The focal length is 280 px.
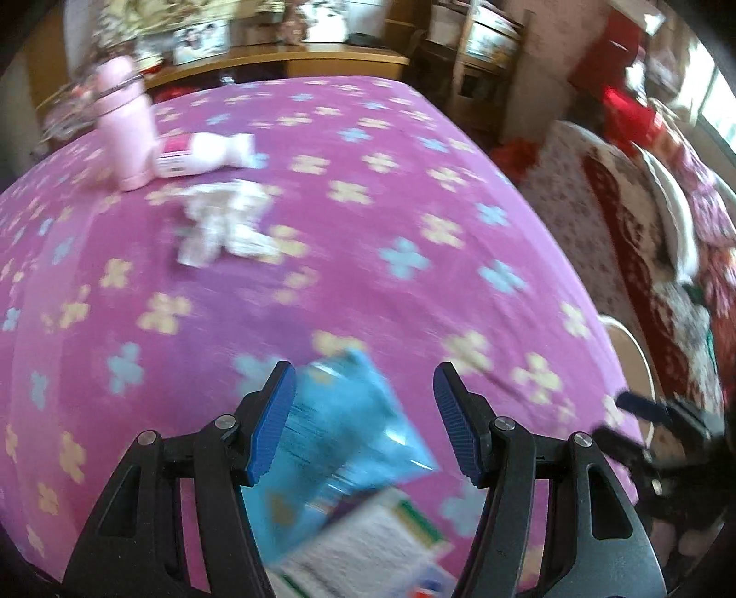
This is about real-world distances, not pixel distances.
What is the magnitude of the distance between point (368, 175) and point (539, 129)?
4.919ft

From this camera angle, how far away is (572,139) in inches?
22.81

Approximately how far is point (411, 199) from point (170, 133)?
39.0 cm

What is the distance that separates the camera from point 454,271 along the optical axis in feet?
0.766

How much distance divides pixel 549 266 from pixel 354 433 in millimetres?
265

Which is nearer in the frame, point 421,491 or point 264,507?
point 264,507

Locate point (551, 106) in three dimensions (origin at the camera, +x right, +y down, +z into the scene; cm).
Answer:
(102.4, -106.4, 101.2)

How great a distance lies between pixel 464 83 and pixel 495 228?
128.9 cm

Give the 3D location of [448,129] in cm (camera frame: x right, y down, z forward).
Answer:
(14.1, -28.6, 39.9)

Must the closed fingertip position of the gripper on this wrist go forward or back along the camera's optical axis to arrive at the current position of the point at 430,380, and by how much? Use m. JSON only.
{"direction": "forward", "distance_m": 0.051}

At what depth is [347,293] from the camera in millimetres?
206

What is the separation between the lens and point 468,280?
231 millimetres

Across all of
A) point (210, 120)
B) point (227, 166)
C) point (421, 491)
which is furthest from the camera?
point (210, 120)

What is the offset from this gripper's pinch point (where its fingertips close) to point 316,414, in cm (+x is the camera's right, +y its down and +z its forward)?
(-2.5, 2.5, 1.0)

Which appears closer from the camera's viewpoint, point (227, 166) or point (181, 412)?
point (181, 412)

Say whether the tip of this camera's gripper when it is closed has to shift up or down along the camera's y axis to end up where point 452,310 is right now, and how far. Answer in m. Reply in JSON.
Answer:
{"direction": "up", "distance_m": 0.027}

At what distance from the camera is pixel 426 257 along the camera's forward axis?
23.6 centimetres

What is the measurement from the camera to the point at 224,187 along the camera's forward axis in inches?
7.44

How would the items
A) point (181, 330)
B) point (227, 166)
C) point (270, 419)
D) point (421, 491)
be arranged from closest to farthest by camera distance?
point (270, 419), point (421, 491), point (181, 330), point (227, 166)

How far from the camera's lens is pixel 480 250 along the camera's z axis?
0.830ft

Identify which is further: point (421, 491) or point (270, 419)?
point (421, 491)

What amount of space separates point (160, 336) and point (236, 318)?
0.063 meters

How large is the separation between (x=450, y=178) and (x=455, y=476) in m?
0.311

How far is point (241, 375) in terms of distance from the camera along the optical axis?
0.164 m

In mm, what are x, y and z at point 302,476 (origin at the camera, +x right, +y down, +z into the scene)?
(-31, 88, 120)

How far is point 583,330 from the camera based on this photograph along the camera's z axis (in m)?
0.226

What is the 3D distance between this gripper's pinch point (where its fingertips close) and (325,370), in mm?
34
